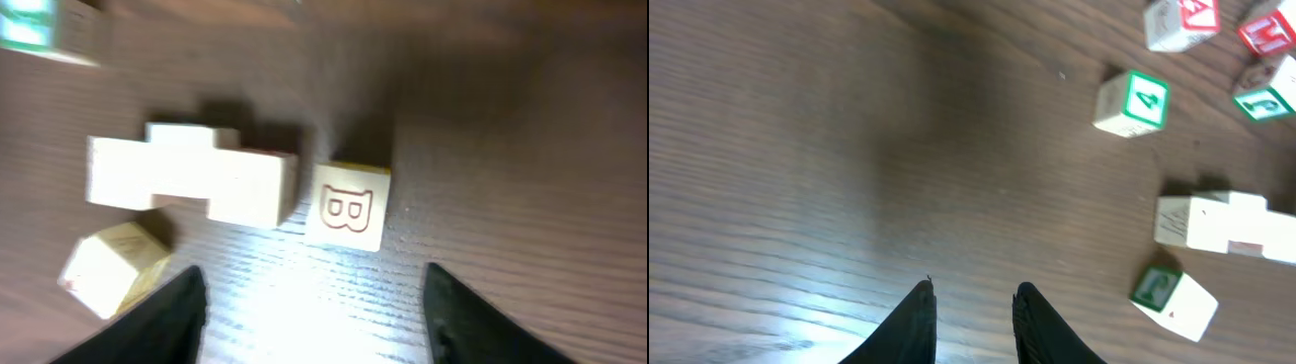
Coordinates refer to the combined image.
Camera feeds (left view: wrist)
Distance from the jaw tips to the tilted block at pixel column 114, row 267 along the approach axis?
Roughly 55mm.
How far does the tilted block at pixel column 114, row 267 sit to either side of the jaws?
89mm left or so.
